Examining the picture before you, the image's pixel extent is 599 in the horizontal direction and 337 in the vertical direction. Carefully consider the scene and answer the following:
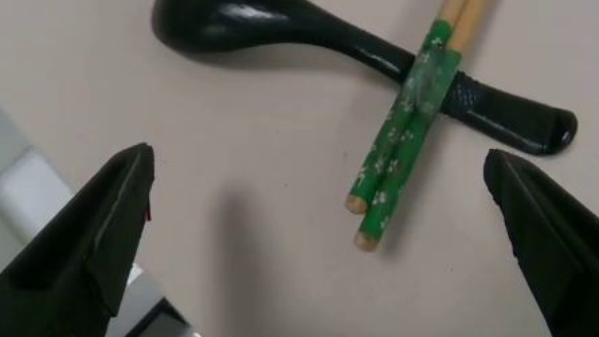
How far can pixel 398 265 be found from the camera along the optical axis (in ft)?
0.61

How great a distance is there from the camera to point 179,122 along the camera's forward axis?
20.4 cm

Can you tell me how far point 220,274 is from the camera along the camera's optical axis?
0.18 m

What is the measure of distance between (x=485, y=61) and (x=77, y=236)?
20.3 cm

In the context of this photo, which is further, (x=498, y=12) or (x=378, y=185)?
(x=498, y=12)

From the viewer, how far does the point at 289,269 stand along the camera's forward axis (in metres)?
0.18

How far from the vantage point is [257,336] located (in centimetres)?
17.6

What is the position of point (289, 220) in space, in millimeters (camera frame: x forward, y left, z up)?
(191, 5, -23)

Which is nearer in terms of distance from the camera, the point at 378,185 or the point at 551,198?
the point at 551,198

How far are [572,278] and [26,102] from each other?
0.23 meters

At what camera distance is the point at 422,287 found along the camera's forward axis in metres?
0.18

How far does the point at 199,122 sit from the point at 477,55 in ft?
0.46

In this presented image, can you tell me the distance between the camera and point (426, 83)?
17.7cm

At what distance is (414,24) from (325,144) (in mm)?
80

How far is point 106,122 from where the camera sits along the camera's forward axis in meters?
0.20

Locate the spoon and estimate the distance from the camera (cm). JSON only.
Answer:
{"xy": [265, 24], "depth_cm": 18.2}

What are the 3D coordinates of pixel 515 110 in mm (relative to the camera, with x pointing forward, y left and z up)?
(183, -88, 24)

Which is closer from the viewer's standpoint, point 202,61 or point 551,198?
point 551,198

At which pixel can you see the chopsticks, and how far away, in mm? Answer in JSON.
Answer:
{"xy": [426, 78], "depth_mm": 177}
